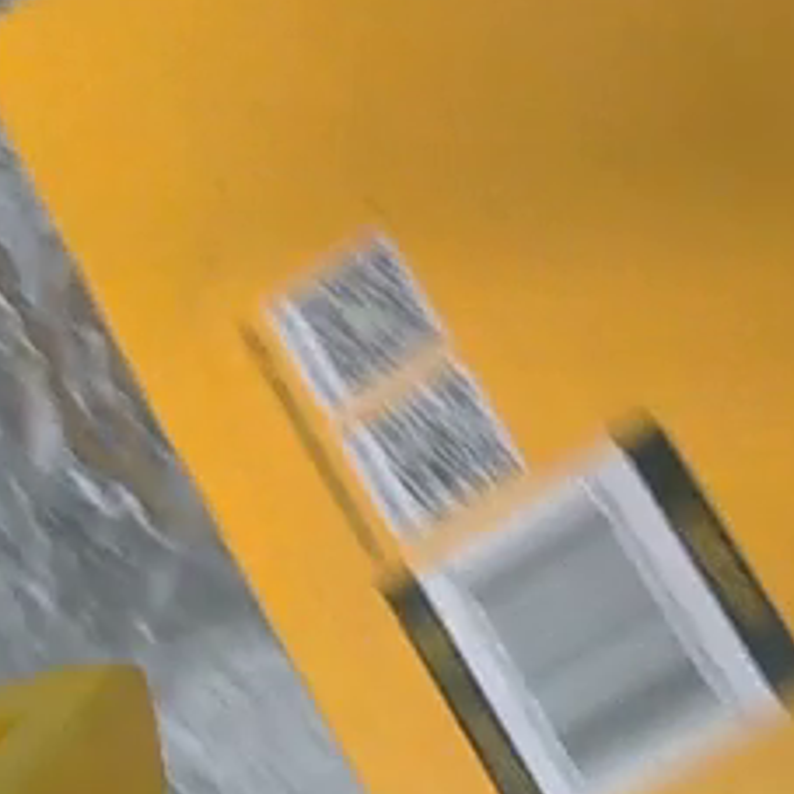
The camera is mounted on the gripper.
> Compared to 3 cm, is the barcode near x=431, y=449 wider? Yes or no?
No.
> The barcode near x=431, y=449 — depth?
Roughly 15.9 cm from the viewpoint.
